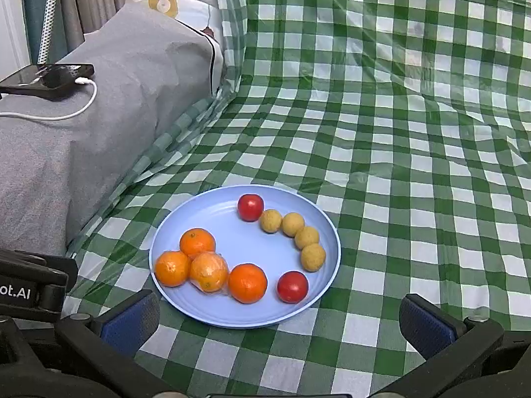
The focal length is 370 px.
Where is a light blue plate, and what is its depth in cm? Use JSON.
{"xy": [243, 241], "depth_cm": 41.5}
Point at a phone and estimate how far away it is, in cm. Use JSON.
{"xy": [45, 81], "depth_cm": 38.2}
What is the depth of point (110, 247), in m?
0.390
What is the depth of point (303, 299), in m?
0.350
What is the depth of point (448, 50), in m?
0.618
